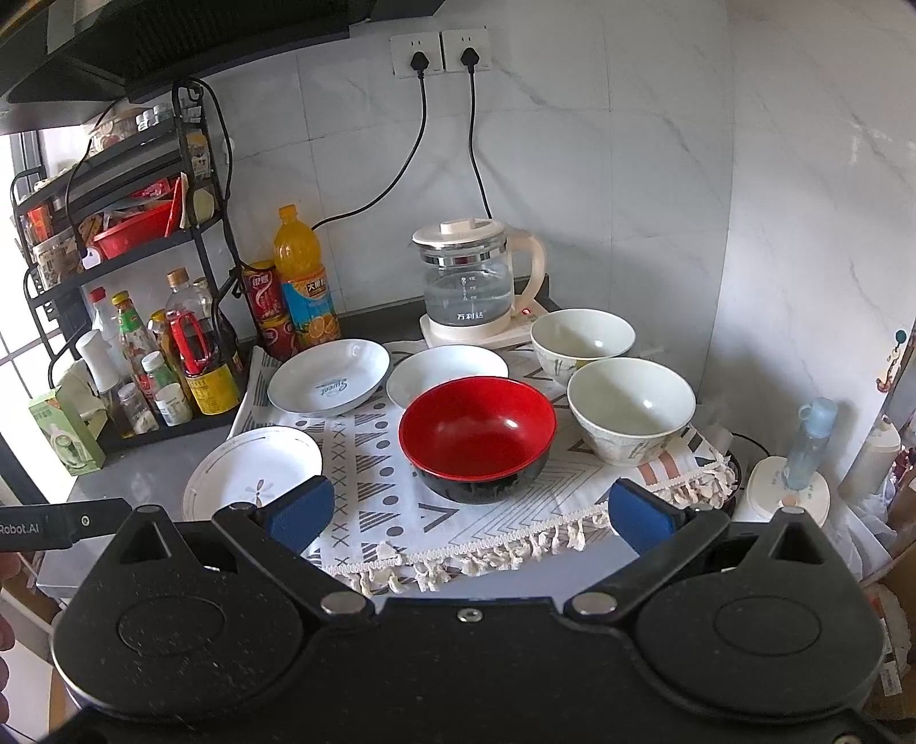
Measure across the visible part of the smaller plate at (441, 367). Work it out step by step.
Actual span ~ 17.4 cm
Edge pixels: (386, 390), (496, 353)
Apparent span = sqrt((496 - 386)**2 + (390 - 353)**2) = 116 px
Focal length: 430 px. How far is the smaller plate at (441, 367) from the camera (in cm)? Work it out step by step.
Distance from the camera = focal length * actual span / apparent span = 430 * 17.4 / 116 = 64.5 cm
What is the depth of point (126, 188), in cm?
51.3
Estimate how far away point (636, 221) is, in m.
0.865
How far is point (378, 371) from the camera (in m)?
0.667
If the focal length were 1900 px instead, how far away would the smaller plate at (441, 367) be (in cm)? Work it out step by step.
Distance from the camera = focal length * actual span / apparent span = 1900 * 17.4 / 116 = 285.0 cm
